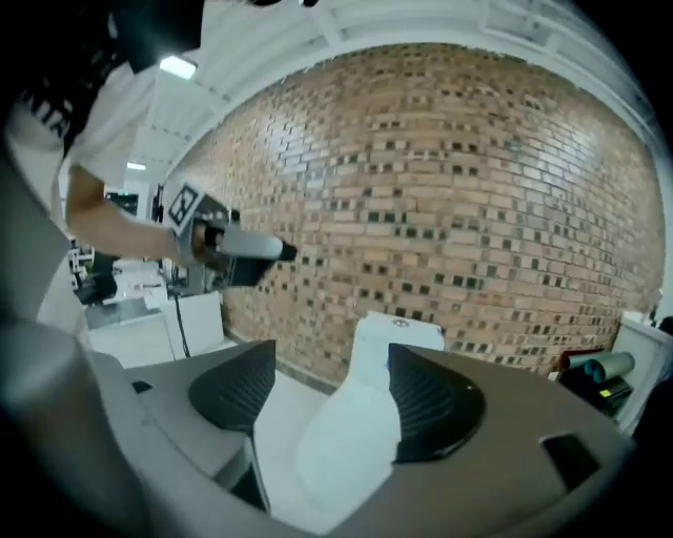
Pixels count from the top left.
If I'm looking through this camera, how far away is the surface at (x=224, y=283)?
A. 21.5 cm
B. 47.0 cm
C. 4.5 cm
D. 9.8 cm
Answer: A. 21.5 cm
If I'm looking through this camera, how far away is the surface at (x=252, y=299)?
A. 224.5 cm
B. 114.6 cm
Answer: B. 114.6 cm
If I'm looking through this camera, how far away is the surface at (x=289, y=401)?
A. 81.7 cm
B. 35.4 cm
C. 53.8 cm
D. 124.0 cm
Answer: A. 81.7 cm
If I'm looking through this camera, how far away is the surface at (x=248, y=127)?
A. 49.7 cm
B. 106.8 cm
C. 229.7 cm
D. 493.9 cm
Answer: B. 106.8 cm
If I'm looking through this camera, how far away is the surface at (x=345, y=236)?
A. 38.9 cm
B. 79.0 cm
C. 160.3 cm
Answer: B. 79.0 cm
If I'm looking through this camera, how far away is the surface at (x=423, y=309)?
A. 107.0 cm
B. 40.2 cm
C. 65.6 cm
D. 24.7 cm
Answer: C. 65.6 cm
